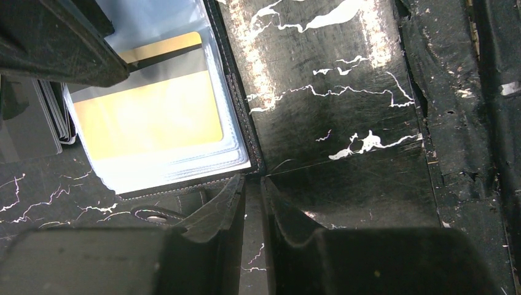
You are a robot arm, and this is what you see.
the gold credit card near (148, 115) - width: 2.1 inches
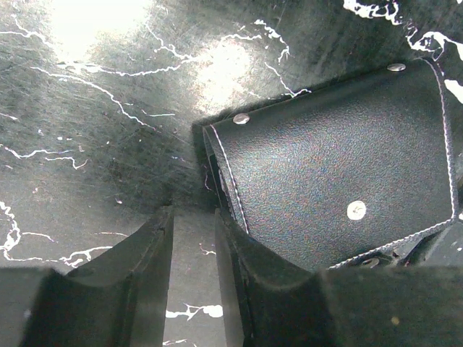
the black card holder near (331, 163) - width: 4.0 inches
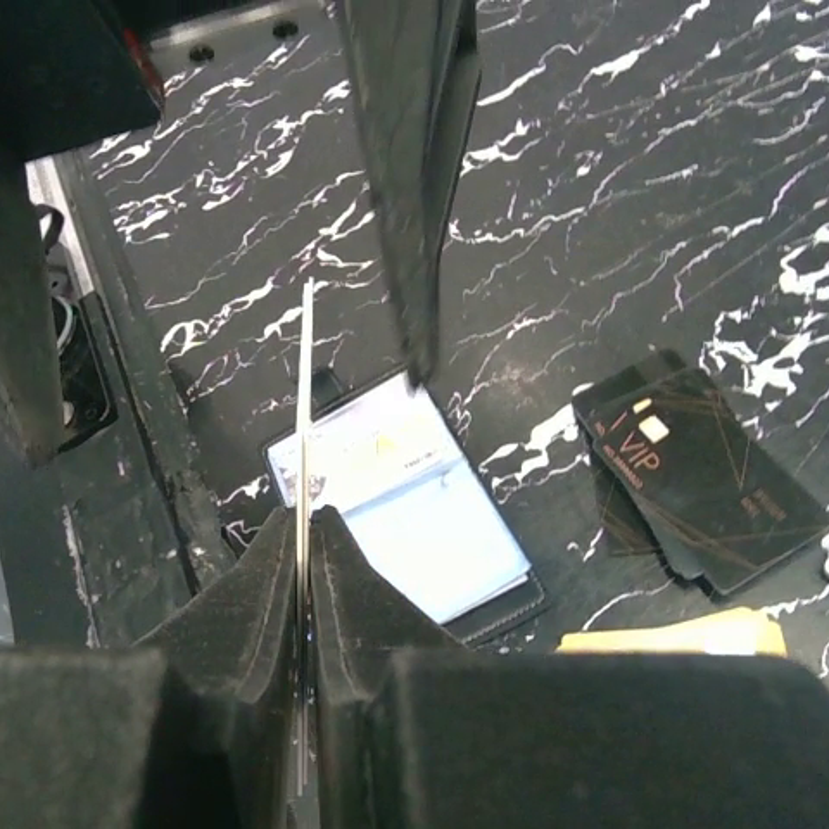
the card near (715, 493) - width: 2.2 inches
